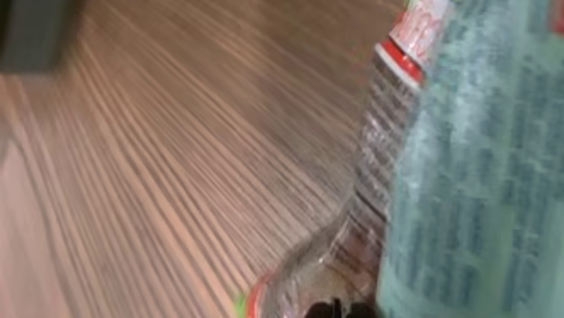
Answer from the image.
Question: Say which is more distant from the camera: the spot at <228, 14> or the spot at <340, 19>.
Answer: The spot at <228, 14>

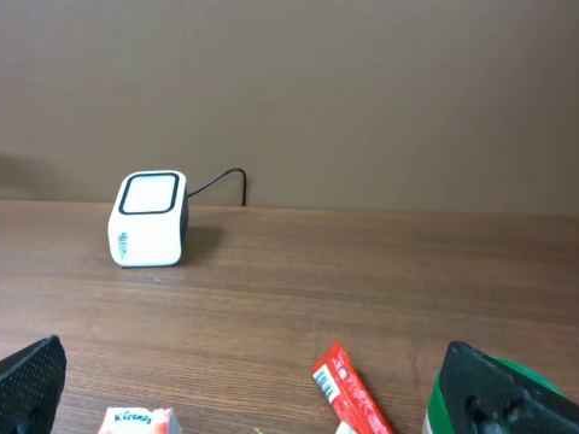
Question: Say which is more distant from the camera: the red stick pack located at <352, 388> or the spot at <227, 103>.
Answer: The spot at <227, 103>

